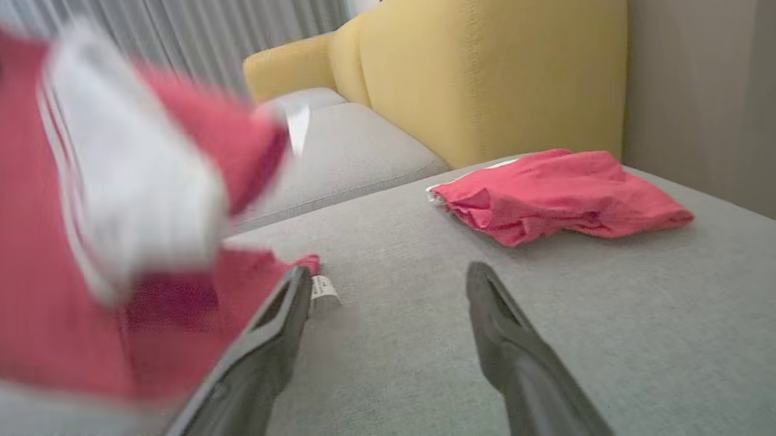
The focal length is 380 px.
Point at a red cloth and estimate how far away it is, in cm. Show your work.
Position in the image: (562, 195)
Opposite edges: (440, 205), (657, 188)
Apparent span = sqrt((657 - 440)^2 + (205 - 188)^2) = 218 px
Actual span ≈ 18.1 cm
Depth = focal length * actual span / apparent span = 380 * 18.1 / 218 = 31.6 cm
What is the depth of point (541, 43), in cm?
60.6
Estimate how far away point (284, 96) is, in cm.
245.1
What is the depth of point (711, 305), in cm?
23.9
